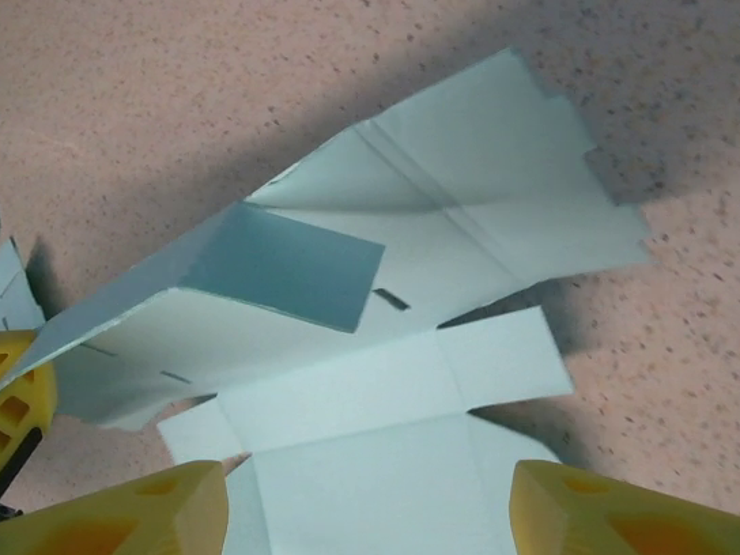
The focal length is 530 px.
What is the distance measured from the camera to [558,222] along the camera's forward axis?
0.167 metres

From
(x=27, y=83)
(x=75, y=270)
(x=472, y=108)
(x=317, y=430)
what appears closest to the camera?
(x=472, y=108)

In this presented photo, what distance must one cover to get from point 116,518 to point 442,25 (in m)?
0.251

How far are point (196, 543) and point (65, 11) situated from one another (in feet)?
1.666

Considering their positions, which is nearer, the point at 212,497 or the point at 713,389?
the point at 212,497

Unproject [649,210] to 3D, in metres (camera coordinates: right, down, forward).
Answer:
(0.106, -0.026, 0.204)

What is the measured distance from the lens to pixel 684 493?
0.191m

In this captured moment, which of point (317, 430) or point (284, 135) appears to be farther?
point (284, 135)

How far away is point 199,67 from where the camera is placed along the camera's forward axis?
34.8 centimetres

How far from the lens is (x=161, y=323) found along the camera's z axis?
0.709 feet

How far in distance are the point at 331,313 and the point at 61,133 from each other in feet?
1.346

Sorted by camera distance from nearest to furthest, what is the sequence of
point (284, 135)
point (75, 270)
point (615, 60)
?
point (615, 60) < point (284, 135) < point (75, 270)

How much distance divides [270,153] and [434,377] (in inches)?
6.44

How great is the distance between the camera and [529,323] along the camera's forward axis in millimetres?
198

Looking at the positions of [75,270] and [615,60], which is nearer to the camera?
[615,60]

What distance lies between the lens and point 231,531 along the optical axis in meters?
0.287

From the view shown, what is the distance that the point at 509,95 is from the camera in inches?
5.00

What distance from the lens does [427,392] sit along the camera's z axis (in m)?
0.237

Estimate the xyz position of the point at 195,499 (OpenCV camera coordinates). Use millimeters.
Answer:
(-26, 33, 77)

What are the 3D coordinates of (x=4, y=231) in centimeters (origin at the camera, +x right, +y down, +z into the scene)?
(-33.6, -4.2, 47.9)

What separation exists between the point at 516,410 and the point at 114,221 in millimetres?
313

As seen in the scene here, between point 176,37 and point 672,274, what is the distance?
0.338m

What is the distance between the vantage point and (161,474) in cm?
8.2
